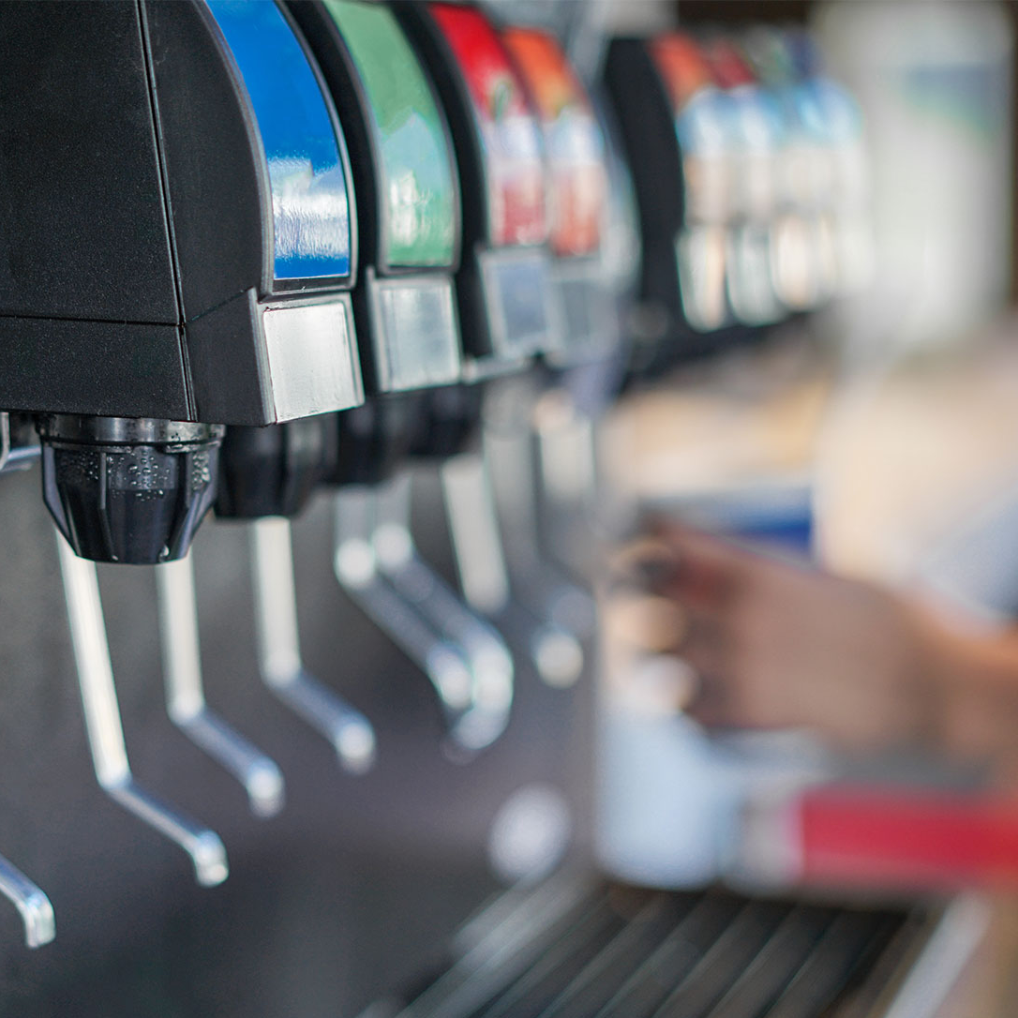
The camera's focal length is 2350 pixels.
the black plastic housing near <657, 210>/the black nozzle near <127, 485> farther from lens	black plastic housing
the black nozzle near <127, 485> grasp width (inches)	2
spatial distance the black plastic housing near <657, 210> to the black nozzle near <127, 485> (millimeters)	391
